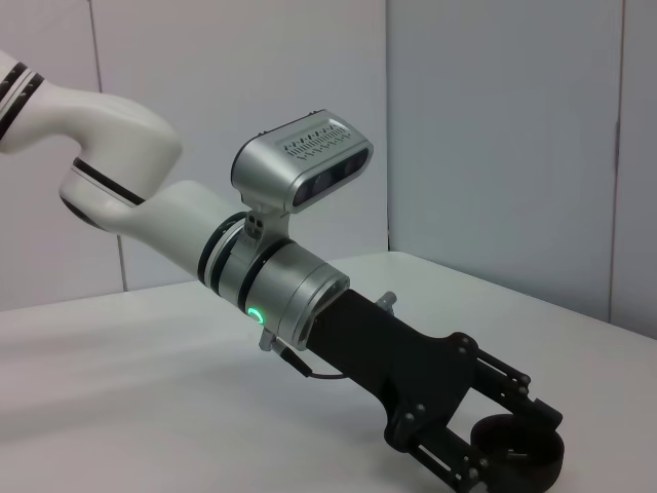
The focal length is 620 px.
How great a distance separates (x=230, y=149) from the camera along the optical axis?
0.84 m

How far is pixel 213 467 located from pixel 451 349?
0.574 ft

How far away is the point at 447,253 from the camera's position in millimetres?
880

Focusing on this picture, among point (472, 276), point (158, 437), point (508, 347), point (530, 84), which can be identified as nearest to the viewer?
point (158, 437)

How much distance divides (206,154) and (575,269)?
1.571ft

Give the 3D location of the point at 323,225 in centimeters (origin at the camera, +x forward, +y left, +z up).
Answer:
(92.6, 1.7, 3.4)

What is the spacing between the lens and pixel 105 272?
2.636 ft

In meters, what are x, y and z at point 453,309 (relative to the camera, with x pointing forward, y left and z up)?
(0.698, -0.132, -0.069)

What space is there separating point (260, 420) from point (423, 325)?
0.24 m

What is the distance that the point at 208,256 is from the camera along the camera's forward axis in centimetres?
39.7

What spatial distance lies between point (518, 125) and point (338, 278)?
43.4 cm

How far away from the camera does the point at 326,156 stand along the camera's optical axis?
357mm

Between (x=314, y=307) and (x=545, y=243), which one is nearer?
(x=314, y=307)

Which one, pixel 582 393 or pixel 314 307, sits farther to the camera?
pixel 582 393

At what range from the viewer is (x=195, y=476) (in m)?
0.40

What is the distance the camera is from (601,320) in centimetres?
64.3

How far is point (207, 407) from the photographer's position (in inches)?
19.37

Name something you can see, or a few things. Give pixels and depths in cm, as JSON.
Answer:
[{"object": "teacup", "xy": [518, 452], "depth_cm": 39.0}]
